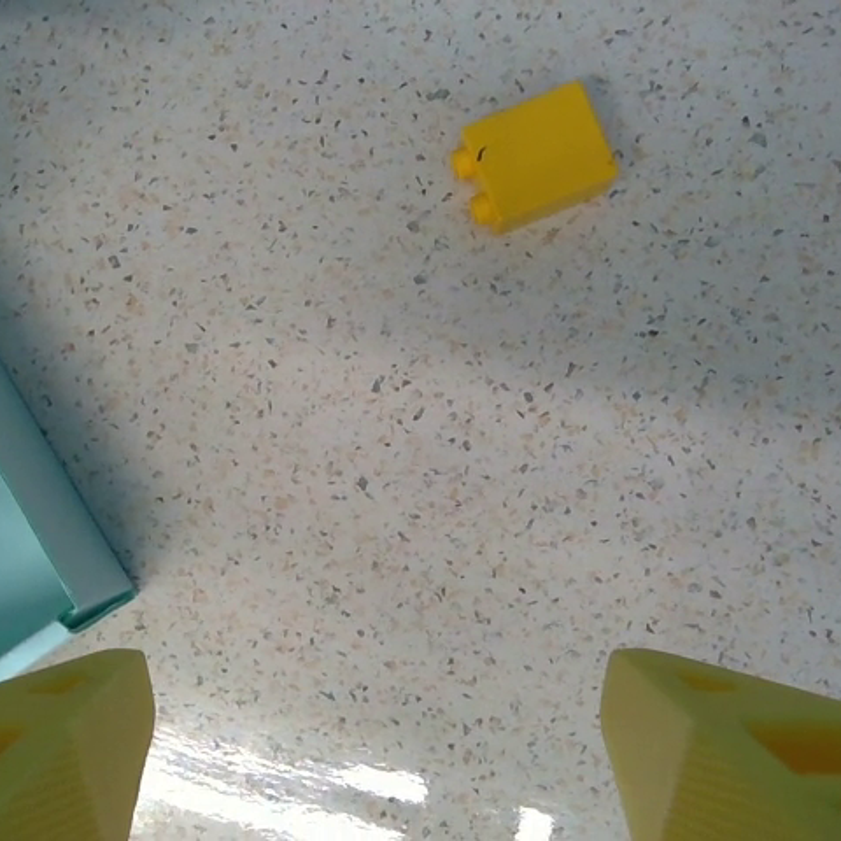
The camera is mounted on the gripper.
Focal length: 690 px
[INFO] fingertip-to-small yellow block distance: 16.8cm
